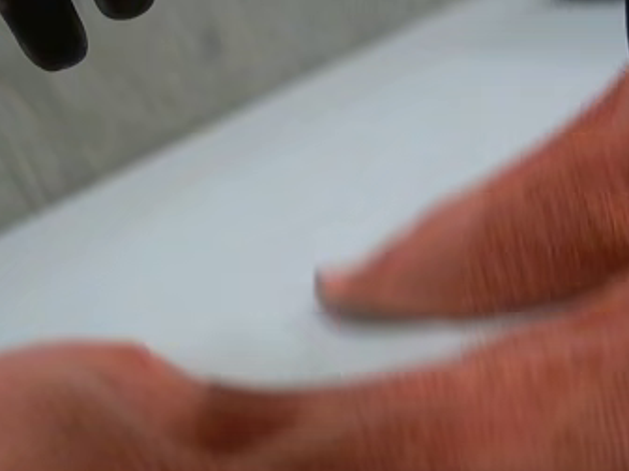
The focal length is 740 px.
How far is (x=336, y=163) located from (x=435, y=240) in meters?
0.207

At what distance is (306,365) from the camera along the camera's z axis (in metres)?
0.263

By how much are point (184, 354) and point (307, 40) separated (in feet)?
1.800

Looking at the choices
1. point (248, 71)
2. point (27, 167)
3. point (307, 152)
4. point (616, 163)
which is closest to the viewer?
point (616, 163)

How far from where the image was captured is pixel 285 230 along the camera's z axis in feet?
1.272

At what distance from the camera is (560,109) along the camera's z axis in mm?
416

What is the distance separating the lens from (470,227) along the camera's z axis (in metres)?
0.255

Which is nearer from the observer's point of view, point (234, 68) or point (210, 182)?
point (210, 182)

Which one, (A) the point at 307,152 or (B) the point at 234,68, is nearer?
(A) the point at 307,152

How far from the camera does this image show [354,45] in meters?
0.826

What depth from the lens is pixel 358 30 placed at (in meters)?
0.828

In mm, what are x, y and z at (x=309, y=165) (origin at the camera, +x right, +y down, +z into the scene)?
(-3, -46, 479)

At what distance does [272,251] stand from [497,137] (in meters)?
0.144

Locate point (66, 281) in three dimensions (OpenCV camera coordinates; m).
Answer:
(-0.143, 0.026, 0.430)

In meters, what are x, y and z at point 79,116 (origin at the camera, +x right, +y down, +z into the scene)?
(-0.201, -0.102, 0.636)

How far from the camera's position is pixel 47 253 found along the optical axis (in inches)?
19.61

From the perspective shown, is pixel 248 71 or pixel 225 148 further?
pixel 248 71

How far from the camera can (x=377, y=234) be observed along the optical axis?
13.57 inches

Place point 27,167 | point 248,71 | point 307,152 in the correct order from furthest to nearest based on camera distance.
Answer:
1. point 248,71
2. point 27,167
3. point 307,152

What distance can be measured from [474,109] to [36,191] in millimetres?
369

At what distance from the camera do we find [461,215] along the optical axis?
0.261 meters

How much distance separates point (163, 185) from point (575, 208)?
0.376 meters

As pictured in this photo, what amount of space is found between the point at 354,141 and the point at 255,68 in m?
0.286
